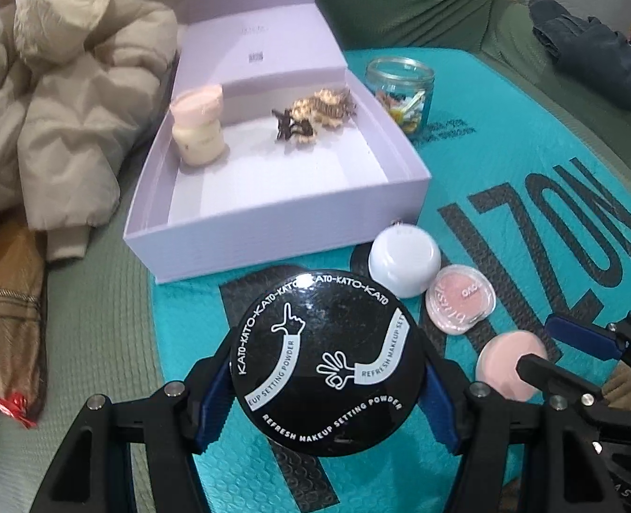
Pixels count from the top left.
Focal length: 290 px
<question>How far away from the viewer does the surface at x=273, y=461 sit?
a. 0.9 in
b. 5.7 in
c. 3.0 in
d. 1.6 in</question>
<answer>b</answer>
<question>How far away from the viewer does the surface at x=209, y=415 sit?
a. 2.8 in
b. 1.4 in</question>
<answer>a</answer>
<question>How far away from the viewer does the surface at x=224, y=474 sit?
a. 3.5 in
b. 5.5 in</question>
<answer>b</answer>
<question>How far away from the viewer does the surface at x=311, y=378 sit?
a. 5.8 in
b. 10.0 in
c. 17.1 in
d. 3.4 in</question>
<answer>d</answer>
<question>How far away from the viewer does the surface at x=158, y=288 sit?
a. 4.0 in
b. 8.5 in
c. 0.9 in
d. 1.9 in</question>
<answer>b</answer>
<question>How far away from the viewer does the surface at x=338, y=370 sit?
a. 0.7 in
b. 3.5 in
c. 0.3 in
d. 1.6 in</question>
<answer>b</answer>
